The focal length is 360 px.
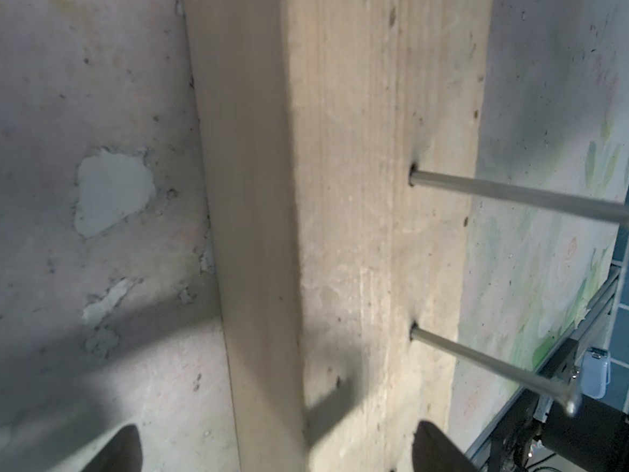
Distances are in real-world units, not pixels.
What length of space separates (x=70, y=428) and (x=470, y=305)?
0.766 feet

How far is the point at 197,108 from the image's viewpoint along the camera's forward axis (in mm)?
95

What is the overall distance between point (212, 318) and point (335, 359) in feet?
0.138

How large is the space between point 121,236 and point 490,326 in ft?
0.902

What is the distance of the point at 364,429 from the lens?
0.113 meters

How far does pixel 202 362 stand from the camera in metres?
0.114

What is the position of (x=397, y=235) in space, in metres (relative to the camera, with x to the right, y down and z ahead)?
(0.023, 0.000, 0.104)

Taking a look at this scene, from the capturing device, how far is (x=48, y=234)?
0.255 feet

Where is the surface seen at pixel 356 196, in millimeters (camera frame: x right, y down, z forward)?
(10, -9, 89)

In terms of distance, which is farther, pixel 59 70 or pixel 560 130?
pixel 560 130

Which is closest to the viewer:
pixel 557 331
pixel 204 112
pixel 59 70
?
pixel 59 70

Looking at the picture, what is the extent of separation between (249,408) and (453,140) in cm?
10.1

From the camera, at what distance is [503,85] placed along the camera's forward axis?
21.9 cm

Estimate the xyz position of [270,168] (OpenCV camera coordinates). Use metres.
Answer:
(-0.010, -0.014, 0.079)

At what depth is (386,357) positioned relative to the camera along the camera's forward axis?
0.370ft

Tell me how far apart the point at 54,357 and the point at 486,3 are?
149 millimetres

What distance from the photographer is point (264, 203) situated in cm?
8.4

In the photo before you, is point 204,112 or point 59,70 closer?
point 59,70

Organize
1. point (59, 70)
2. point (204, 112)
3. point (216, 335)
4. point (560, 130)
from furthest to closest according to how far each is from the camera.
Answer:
point (560, 130), point (216, 335), point (204, 112), point (59, 70)

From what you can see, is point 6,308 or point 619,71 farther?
point 619,71

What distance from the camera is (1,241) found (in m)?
0.072

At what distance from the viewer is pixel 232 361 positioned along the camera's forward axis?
11.9 centimetres
